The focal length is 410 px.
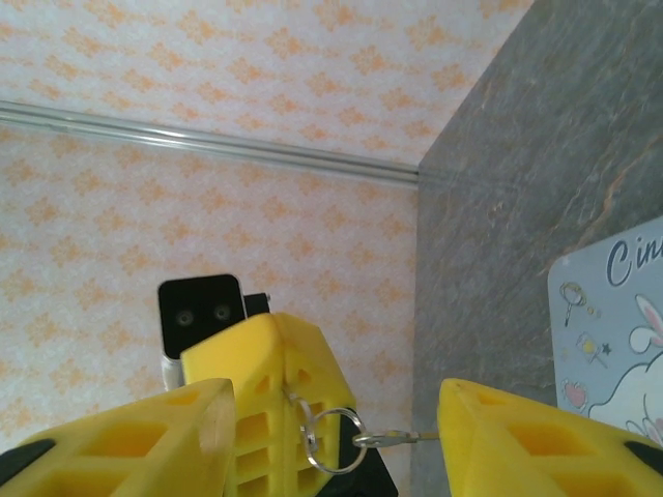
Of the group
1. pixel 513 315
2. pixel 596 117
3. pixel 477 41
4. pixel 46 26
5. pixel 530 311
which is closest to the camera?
pixel 596 117

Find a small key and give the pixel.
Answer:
(400, 438)

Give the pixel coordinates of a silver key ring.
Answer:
[329,440]

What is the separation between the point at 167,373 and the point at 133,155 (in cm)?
74.2

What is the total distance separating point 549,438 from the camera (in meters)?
0.071

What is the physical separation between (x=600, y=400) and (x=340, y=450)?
0.148 m

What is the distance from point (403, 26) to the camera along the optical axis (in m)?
0.525

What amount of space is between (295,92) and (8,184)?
58.0cm

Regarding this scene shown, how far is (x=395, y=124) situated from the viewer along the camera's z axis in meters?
0.735

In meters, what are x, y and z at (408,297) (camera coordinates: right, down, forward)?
(0.147, 0.106, 0.815)

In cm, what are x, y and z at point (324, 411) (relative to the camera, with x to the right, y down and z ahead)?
(-0.3, 5.2, 12.6)

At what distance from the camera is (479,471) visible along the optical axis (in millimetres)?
69

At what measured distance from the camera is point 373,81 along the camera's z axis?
633 millimetres

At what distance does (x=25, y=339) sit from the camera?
2.288ft

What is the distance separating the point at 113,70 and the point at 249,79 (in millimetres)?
229

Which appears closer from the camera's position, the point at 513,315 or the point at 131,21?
the point at 513,315

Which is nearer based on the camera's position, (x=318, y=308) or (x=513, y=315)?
(x=513, y=315)

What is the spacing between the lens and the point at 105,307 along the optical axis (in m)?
0.730

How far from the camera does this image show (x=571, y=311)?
0.229 meters
